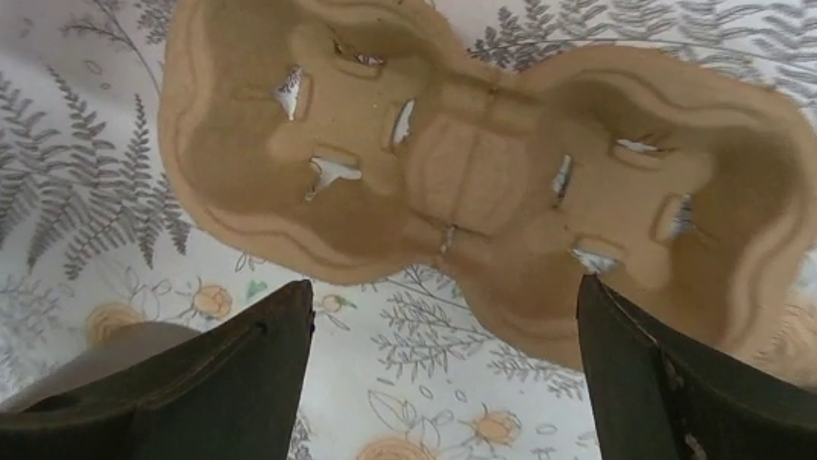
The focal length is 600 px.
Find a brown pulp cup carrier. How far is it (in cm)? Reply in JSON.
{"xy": [339, 143], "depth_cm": 24.0}
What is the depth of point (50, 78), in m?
0.256
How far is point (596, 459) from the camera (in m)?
0.258
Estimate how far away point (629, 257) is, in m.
0.231
